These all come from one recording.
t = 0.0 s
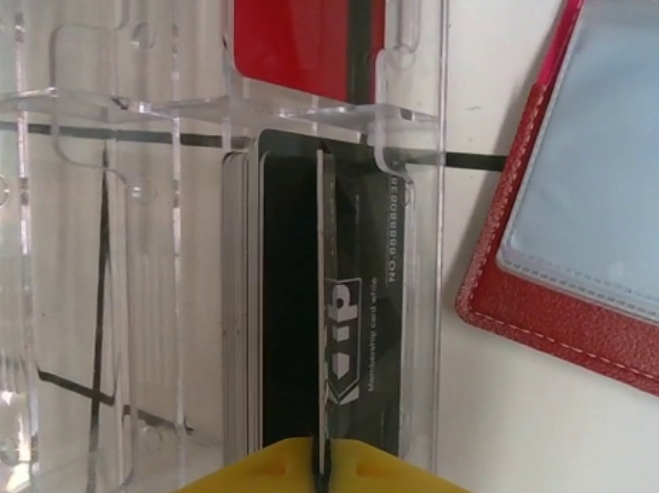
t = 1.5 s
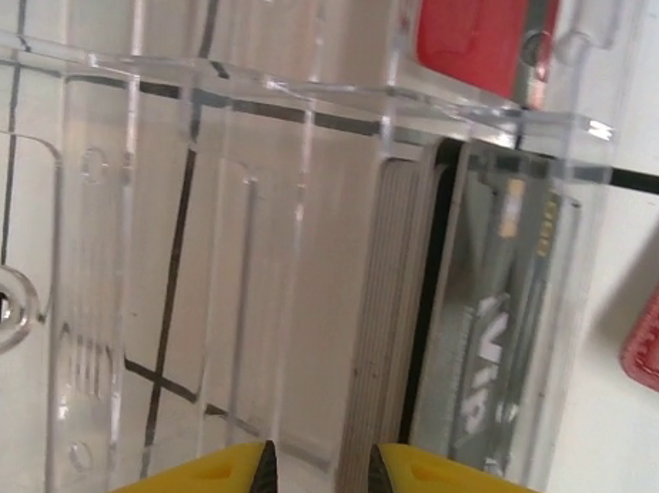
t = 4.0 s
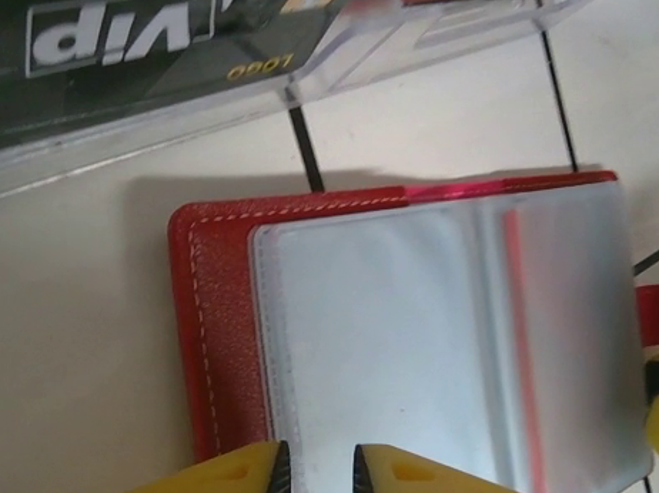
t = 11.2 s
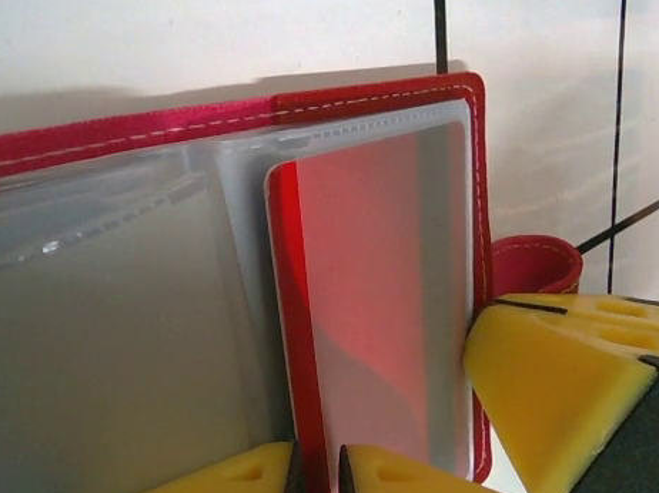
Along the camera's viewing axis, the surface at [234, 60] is 84 mm out.
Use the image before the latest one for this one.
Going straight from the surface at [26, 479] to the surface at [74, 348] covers 23 mm.
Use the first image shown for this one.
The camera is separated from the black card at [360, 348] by 129 mm.
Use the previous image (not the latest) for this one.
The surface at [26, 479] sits 91 mm from the camera.
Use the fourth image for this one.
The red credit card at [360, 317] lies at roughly 98 mm from the camera.
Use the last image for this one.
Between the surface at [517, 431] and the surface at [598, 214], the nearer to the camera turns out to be the surface at [517, 431].
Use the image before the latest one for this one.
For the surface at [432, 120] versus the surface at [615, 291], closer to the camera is the surface at [432, 120].
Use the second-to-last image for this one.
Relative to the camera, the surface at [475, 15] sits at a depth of 163 mm.
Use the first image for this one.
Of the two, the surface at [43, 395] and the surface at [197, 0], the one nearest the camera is the surface at [197, 0].
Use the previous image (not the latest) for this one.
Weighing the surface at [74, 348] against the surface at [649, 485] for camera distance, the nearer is the surface at [74, 348].
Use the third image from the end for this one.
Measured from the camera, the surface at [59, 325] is 226 mm away.
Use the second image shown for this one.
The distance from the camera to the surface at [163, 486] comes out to 73 mm.
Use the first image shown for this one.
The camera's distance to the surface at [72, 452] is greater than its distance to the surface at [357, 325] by 94 mm.
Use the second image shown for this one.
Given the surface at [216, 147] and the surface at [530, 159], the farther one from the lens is the surface at [216, 147].
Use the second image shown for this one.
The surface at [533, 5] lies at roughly 129 mm from the camera.
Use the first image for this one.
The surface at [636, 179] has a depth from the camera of 121 mm.
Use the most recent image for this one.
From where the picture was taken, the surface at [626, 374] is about 96 mm away.
